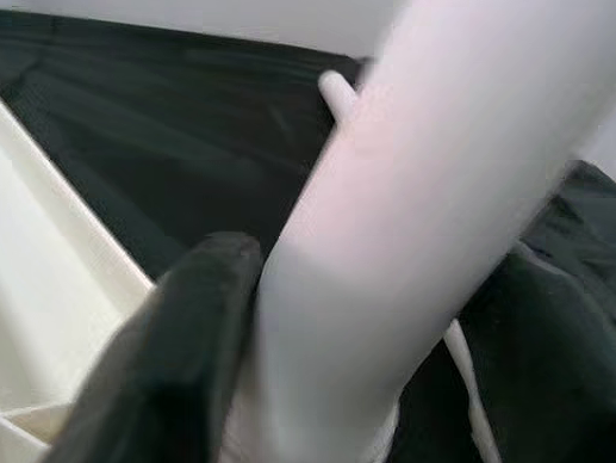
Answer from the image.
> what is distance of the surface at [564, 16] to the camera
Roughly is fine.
Approximately 2 in.
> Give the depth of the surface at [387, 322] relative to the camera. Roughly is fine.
Estimated at 3 in.
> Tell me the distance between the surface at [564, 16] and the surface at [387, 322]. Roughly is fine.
Roughly 2 in.
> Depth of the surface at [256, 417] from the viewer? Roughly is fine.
Close to 3 in.
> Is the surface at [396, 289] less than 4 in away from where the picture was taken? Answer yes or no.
Yes
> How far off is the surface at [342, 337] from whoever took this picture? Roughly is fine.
Around 3 in.
